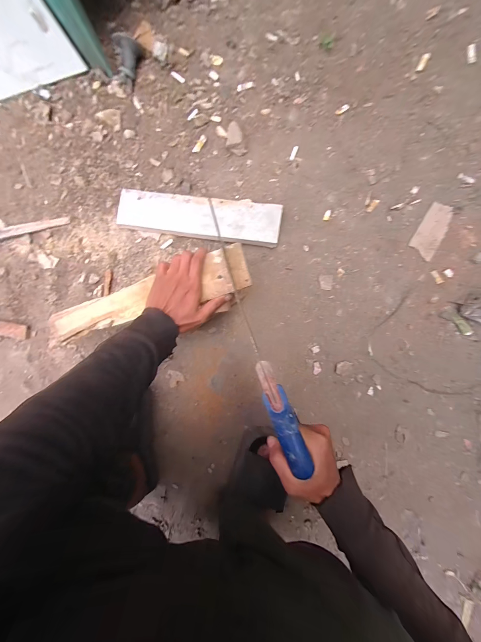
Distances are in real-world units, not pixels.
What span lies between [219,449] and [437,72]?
2.860ft

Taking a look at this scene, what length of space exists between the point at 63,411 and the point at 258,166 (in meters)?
0.547

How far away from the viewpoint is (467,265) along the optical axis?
1.549 ft

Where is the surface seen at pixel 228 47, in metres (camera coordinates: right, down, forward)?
(-0.025, -0.569, 0.503)

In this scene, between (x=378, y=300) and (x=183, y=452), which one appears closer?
(x=378, y=300)

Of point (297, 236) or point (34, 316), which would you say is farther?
point (34, 316)

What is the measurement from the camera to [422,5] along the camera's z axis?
1.482ft

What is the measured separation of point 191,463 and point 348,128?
0.801 m

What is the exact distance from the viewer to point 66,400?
0.261m

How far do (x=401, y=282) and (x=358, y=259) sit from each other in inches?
3.77

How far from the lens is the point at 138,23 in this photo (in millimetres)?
522

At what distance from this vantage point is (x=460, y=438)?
481 mm

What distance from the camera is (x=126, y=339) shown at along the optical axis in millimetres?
332

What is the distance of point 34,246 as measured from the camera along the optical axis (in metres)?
0.580

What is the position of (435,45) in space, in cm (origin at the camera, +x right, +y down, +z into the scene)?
(36.5, -51.5, 45.3)

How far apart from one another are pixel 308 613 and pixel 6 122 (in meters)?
1.029

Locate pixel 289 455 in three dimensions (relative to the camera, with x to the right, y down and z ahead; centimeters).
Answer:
(5.8, 15.9, 28.5)

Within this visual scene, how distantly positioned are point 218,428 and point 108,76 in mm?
810

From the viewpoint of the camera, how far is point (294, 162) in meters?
0.504

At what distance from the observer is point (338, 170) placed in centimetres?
49.6

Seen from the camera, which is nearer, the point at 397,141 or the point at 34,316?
the point at 397,141
